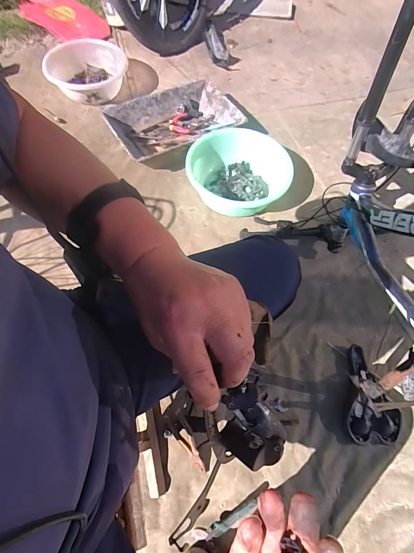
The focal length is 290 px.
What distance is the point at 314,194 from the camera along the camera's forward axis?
42.48 inches

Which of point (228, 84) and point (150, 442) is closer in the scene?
point (150, 442)

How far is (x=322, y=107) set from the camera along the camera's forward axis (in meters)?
1.240

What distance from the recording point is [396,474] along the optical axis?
68.6cm

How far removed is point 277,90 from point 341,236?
2.648 feet

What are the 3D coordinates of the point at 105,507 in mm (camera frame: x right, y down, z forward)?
(-96, 218, 261)

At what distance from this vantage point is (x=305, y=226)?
101.4 centimetres

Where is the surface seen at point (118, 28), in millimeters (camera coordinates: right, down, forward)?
(-453, -1260, 1533)

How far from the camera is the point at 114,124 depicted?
114.4 cm

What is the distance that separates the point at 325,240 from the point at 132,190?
2.648ft

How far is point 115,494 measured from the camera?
10.82 inches

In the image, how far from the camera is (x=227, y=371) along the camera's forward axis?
0.689 ft

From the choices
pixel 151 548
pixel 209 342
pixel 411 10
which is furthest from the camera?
pixel 151 548

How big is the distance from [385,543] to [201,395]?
2.548ft

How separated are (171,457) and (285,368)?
37.6cm

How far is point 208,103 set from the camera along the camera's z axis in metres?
1.236

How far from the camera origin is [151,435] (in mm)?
695

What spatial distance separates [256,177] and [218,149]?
0.175 meters

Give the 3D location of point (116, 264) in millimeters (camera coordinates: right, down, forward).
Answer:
(-83, -10, 266)

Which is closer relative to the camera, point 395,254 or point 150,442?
point 150,442

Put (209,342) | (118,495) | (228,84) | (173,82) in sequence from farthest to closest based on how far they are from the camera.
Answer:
(173,82) > (228,84) > (118,495) > (209,342)

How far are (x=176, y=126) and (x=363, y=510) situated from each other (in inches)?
53.92
